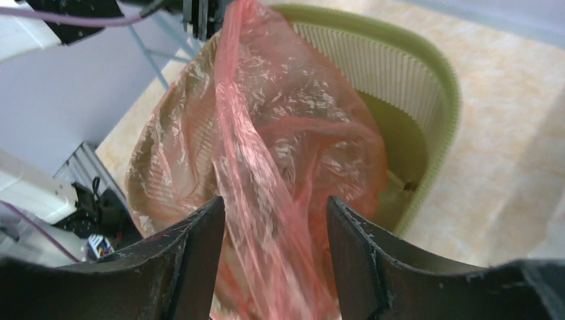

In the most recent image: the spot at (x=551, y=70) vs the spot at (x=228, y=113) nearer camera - The spot at (x=228, y=113).
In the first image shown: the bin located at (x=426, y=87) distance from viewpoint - 229 millimeters.
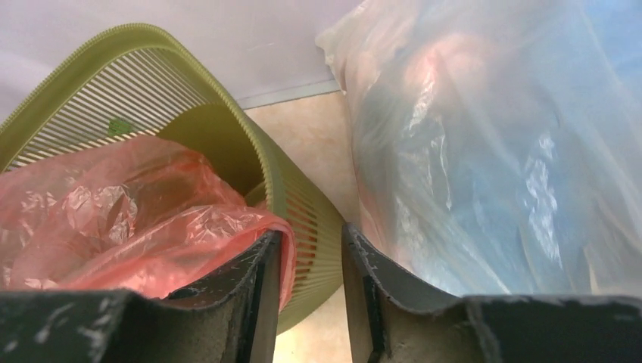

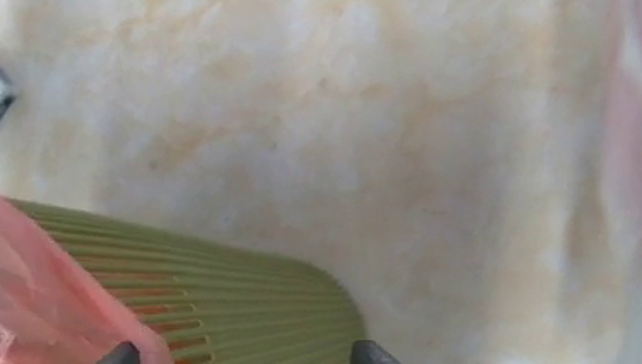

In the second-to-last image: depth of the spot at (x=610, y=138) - 144 millimeters.
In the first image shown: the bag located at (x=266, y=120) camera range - 210 millimeters.
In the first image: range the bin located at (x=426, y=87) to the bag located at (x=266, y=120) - 132 millimeters.
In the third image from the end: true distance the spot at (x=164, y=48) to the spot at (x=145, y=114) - 189 millimeters.
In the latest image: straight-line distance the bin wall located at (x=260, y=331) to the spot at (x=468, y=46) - 214 millimeters.
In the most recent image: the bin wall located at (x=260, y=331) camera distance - 283 millimeters.
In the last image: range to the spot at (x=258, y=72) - 462 millimeters.
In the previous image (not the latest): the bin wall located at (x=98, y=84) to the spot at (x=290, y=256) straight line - 238 millimeters.
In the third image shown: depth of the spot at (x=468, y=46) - 418 millimeters.
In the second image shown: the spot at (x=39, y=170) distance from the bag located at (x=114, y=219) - 73 millimeters.
